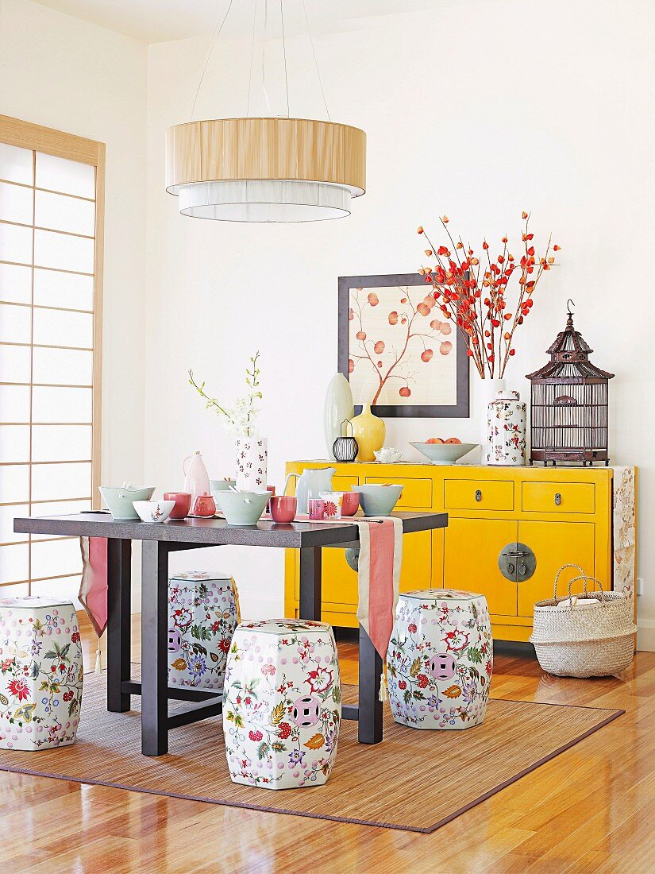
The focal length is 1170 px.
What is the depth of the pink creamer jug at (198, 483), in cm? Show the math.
Endpoints: (188, 456), (194, 513)
True size ≈ 19.5 cm
Apparent size = √((194 − 188)² + (513 − 456)²) = 57 px
Depth = focal length × true size / apparent size = 1170 × 19.5 / 57 = 400.3 cm
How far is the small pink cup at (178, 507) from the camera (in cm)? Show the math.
Endpoints: (163, 498), (191, 498)
True size ≈ 9.1 cm
Apparent size = 191 − 163 = 28 px
Depth = focal length × true size / apparent size = 1170 × 9.1 / 28 = 380.2 cm
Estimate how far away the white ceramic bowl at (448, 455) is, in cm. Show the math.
Endpoints: (411, 444), (478, 445)
True size ≈ 31.3 cm
Apparent size = √((478 − 411)² + (445 − 444)²) = 67 px
Depth = focal length × true size / apparent size = 1170 × 31.3 / 67 = 546.6 cm
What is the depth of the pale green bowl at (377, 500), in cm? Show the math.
Endpoints: (352, 489), (403, 489)
True size ≈ 16.8 cm
Apparent size = 403 − 352 = 51 px
Depth = focal length × true size / apparent size = 1170 × 16.8 / 51 = 385.4 cm
